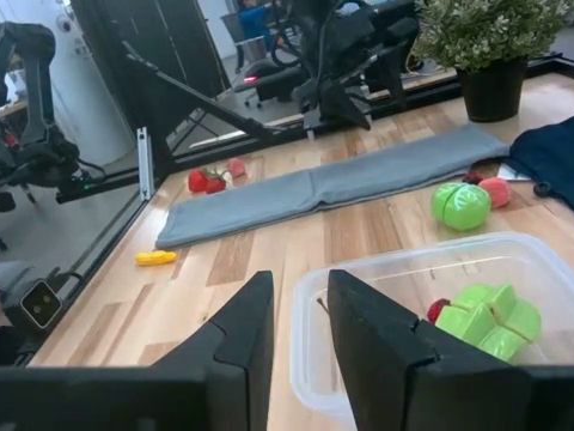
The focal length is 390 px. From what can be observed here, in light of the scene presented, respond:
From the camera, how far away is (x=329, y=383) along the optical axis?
0.277 m

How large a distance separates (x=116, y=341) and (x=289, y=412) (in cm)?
20.9

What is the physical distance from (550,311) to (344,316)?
0.786 ft

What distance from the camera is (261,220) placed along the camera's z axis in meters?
0.499

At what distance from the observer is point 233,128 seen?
2.866ft

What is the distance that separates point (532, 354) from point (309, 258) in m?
0.214

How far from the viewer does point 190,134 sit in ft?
2.815

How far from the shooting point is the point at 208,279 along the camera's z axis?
432 mm

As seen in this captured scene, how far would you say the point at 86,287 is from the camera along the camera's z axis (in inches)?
19.32

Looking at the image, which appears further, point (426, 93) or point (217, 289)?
point (426, 93)

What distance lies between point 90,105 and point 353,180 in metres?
4.235

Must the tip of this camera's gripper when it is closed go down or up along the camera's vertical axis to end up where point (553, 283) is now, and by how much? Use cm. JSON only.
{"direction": "down", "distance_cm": 2.3}

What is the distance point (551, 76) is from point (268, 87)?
66.9cm

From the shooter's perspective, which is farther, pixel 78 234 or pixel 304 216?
pixel 78 234

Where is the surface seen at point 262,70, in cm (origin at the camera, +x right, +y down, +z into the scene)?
(-7.2, -41.6, 110.4)

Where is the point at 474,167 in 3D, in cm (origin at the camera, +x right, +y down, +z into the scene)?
(22.3, -5.8, 47.5)

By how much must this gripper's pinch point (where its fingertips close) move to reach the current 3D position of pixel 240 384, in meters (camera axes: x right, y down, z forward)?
(-0.010, 0.005, -0.055)

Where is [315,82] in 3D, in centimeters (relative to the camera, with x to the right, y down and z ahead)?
(3.6, -17.6, 51.3)

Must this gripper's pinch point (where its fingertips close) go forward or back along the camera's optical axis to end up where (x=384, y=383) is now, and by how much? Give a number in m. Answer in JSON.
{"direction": "back", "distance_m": 0.040}

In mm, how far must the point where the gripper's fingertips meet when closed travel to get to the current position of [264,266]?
316

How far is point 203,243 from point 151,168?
309mm

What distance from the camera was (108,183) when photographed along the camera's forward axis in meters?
0.828

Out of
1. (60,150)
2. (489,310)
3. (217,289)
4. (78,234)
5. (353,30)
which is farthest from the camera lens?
(78,234)

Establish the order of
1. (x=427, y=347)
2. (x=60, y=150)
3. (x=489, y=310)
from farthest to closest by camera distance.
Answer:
1. (x=60, y=150)
2. (x=489, y=310)
3. (x=427, y=347)

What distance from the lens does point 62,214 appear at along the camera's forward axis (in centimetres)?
346.7

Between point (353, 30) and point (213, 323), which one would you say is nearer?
point (213, 323)

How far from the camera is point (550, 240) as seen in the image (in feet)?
1.117
